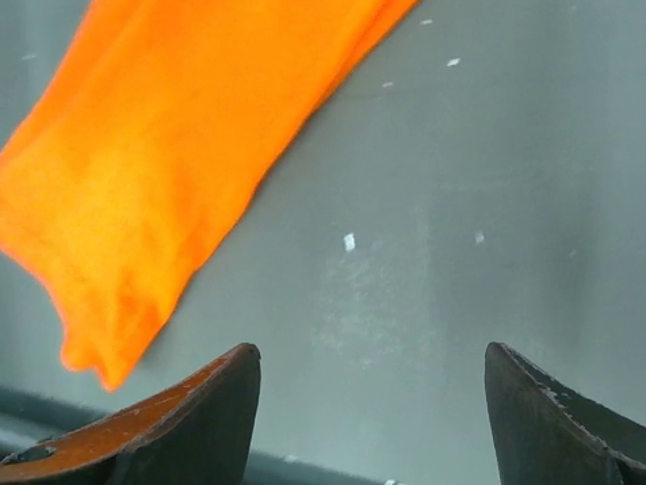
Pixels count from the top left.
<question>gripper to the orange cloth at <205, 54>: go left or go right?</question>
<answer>Left.</answer>
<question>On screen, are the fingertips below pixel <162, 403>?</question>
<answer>No.</answer>
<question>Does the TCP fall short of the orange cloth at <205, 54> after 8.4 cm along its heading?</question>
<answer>Yes.</answer>
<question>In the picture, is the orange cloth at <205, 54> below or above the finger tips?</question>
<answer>Above.</answer>
